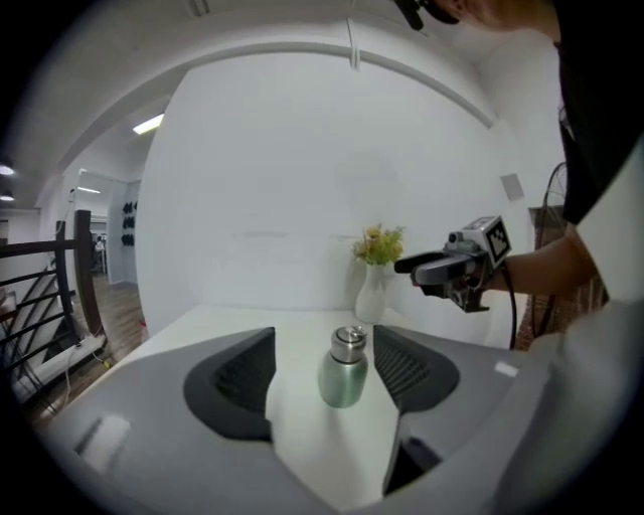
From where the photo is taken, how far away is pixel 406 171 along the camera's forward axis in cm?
55.6

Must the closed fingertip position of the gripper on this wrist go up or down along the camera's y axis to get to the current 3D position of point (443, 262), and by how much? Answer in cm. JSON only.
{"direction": "up", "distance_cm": 4.6}

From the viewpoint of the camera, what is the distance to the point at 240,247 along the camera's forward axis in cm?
51.2

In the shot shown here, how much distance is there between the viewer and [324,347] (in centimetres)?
37.5

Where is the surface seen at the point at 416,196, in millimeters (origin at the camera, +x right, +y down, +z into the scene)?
(398, -259, 573)

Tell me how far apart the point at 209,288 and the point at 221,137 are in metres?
0.616

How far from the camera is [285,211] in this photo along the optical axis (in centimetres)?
51.9

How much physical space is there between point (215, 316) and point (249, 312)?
0.120m

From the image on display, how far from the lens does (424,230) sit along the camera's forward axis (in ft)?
1.947

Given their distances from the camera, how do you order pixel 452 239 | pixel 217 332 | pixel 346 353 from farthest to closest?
pixel 217 332 > pixel 452 239 > pixel 346 353

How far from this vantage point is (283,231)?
525 mm

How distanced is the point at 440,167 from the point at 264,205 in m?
0.830

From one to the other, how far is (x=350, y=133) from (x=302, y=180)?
29.3 centimetres

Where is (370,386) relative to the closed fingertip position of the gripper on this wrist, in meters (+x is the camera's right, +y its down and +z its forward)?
(0.085, 0.206, 0.129)

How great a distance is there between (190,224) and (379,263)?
71.3cm

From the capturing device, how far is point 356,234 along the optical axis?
558mm

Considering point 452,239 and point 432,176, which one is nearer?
point 452,239

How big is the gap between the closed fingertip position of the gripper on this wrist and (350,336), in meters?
0.113

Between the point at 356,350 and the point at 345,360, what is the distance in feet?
0.073

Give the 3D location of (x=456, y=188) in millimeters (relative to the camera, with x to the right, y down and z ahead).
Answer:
(684, -352, 597)

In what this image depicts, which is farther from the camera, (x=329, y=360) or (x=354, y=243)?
(x=354, y=243)

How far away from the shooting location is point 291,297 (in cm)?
55.4

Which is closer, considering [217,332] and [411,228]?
[217,332]

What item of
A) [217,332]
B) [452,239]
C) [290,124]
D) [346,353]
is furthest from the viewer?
[290,124]

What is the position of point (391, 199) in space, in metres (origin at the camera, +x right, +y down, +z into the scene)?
(0.274, -0.230, 0.561)

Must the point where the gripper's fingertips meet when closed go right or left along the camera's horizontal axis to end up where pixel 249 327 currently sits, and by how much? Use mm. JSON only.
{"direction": "left", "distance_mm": 243}

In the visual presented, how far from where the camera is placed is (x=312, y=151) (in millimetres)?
505
